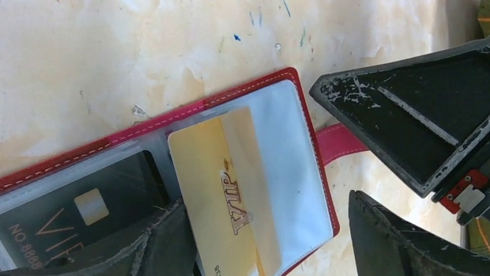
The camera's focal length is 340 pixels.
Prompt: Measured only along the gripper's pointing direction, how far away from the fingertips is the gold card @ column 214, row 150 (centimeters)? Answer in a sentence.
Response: I'd say 0.5 cm.

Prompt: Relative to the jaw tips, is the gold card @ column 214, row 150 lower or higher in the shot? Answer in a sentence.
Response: In the shot, the gold card @ column 214, row 150 appears higher than the jaw tips.

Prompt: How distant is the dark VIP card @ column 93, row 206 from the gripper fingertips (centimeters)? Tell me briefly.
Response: Looks like 7.1 cm.

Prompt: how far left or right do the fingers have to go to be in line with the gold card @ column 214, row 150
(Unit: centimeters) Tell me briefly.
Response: Close to 2.3 cm to the left.

